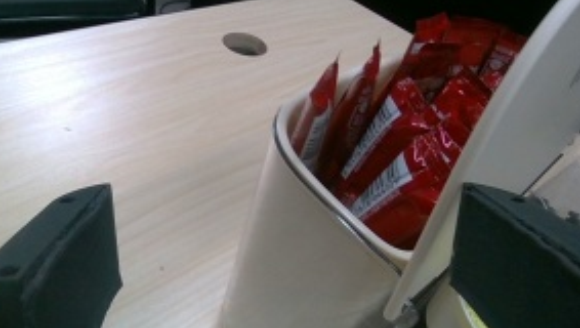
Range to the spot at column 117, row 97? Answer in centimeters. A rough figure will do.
I'd estimate 36 cm.
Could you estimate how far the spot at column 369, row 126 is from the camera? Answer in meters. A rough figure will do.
About 0.17 m from the camera.
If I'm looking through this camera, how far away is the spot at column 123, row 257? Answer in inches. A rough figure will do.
It's roughly 10 in from the lens.
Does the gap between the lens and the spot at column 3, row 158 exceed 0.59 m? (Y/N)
N
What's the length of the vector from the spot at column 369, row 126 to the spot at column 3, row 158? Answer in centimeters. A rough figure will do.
Roughly 25 cm.
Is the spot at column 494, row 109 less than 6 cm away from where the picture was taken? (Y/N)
N
